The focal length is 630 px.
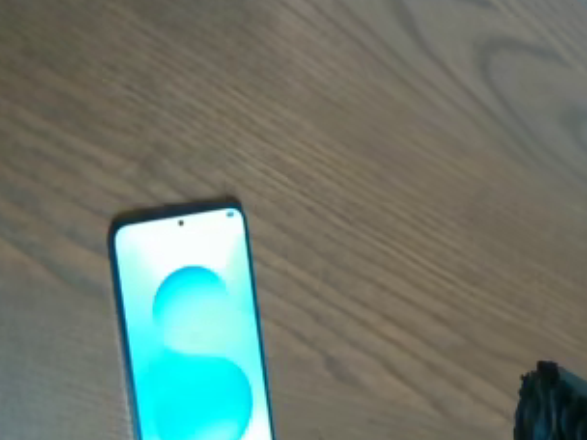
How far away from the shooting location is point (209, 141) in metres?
0.338

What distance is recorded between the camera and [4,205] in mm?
280

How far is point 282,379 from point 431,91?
0.212m

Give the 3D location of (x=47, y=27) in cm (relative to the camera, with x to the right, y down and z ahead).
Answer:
(-12.0, -9.3, 28.9)

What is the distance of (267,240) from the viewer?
1.177 feet

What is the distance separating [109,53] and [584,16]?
1.310ft

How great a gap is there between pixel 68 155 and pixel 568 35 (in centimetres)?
40.6

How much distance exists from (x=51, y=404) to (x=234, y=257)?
0.381 ft

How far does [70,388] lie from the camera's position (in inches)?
11.76

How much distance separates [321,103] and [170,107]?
9.8 cm

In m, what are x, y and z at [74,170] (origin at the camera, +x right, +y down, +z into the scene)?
(-0.108, -0.024, 0.298)

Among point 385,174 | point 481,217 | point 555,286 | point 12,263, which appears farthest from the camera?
point 555,286

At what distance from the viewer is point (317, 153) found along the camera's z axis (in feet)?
1.237

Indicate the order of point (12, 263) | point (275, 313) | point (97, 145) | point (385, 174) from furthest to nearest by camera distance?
point (385, 174)
point (275, 313)
point (97, 145)
point (12, 263)

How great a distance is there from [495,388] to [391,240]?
0.141 meters

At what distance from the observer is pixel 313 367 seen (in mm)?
376

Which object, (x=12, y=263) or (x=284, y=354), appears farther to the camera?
(x=284, y=354)

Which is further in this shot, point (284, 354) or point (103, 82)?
point (284, 354)

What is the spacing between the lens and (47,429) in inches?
11.53

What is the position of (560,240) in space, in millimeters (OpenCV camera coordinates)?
(202, 14, 502)

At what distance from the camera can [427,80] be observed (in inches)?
16.76

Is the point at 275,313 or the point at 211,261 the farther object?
the point at 275,313

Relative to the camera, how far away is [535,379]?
0.103 metres
